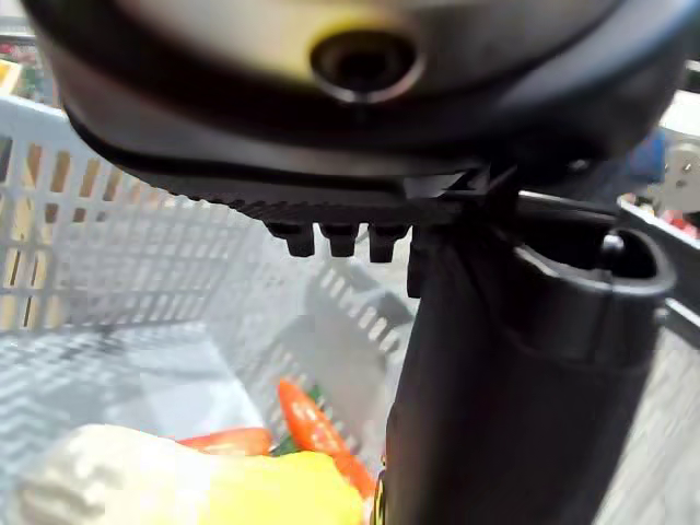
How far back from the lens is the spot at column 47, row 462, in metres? 0.132
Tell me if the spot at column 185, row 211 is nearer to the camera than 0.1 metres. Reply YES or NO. NO.
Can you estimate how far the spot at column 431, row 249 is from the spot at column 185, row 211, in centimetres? 23.9
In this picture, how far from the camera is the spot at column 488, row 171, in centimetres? 5.5
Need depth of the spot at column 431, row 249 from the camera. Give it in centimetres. 8.1
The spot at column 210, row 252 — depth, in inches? 11.5
